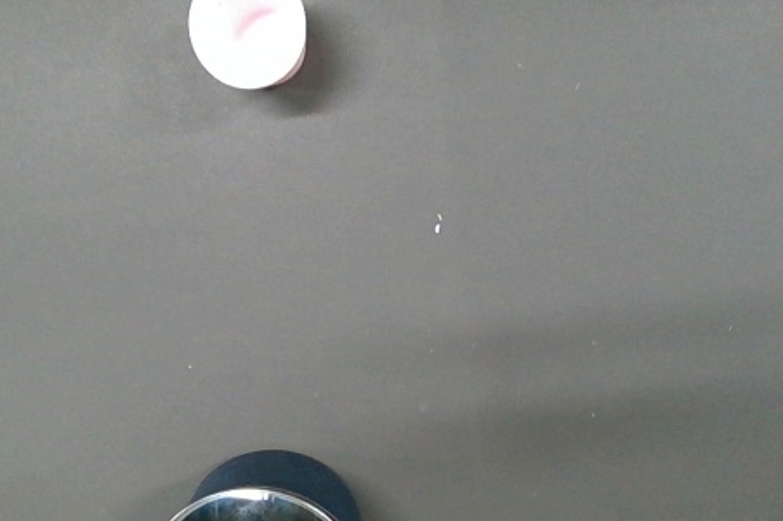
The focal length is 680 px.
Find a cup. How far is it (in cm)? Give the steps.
Position in the image: (249, 26)
Opposite edges: (189, 33), (304, 16)
Span in pixels = sqrt((304 - 189)^2 + (33 - 16)^2) = 116 px
Physical span: about 7.5 cm
Distance from the camera = focal length * physical span / span in pixels = 680 * 7.5 / 116 = 44.0 cm
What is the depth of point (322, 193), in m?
0.537
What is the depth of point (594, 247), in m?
0.543
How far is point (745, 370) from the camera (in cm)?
56.8
